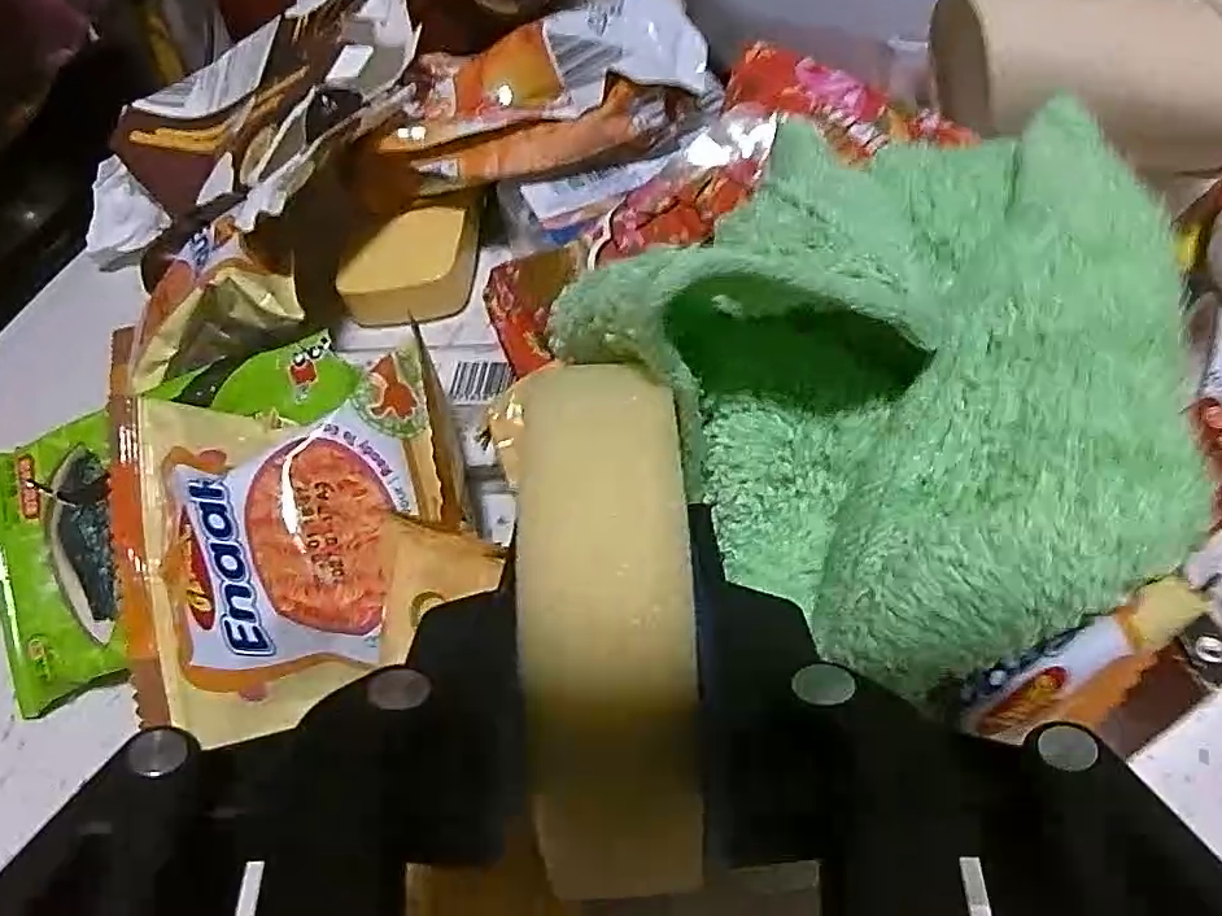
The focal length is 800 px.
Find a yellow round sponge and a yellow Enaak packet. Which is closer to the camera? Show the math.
Yellow round sponge: at (609, 613), depth ≈ 8.6 cm
Yellow Enaak packet: at (284, 548), depth ≈ 15.6 cm
Comparison: 8.6 < 15.6
Answer: yellow round sponge
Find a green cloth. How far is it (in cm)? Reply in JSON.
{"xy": [933, 379], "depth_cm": 9.8}
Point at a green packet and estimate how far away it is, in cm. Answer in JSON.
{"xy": [51, 548], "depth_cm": 18.0}
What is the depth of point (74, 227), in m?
0.676
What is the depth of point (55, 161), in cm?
66.4
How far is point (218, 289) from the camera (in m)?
0.218
